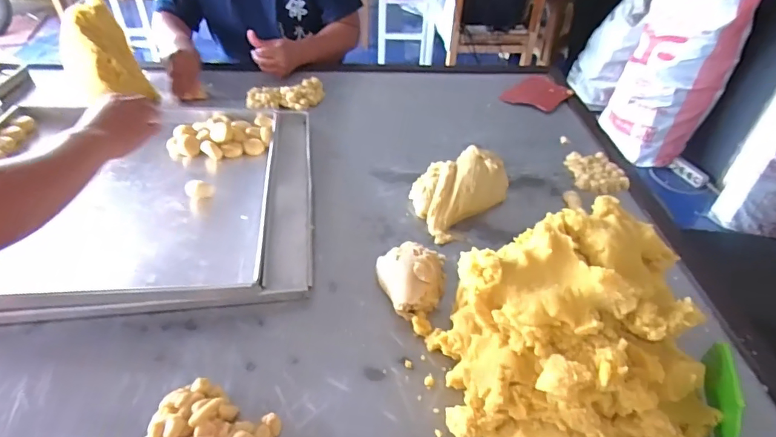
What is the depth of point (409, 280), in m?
0.656
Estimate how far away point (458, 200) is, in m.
0.806
